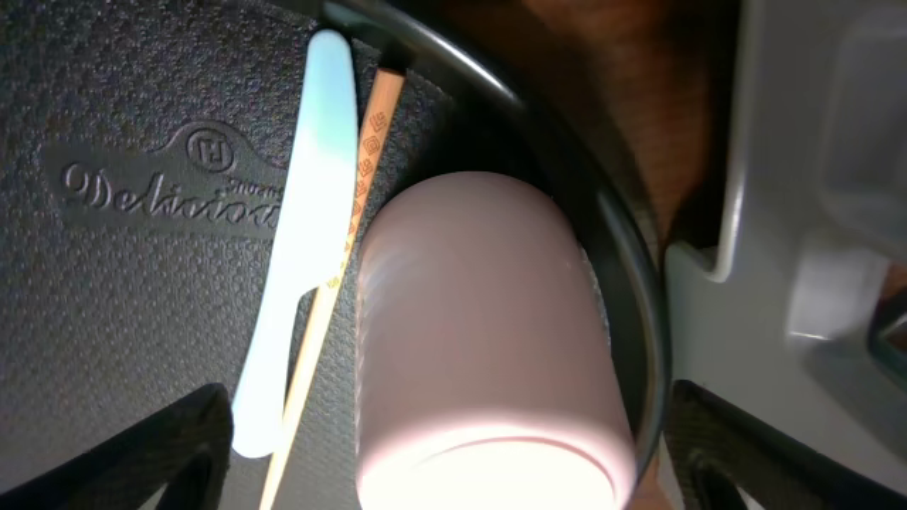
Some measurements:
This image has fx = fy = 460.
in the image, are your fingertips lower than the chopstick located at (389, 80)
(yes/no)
yes
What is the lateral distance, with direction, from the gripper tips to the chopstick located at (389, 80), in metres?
0.017 to the left
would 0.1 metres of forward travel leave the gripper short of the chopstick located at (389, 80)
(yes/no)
no
